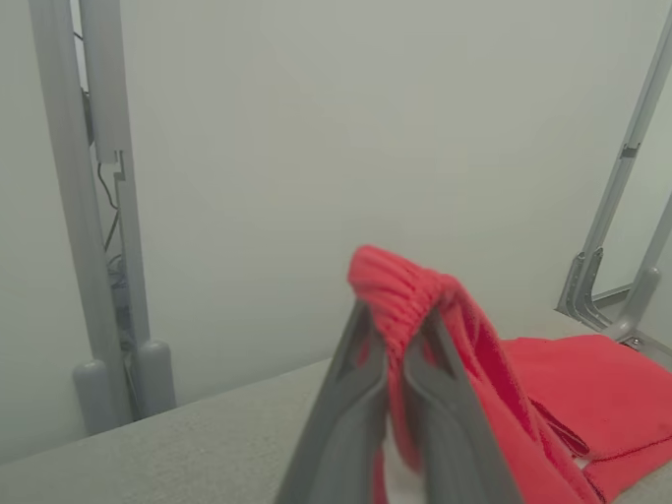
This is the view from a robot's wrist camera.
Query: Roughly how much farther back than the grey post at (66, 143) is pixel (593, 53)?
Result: about 0.294 m
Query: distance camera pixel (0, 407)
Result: about 0.594 m
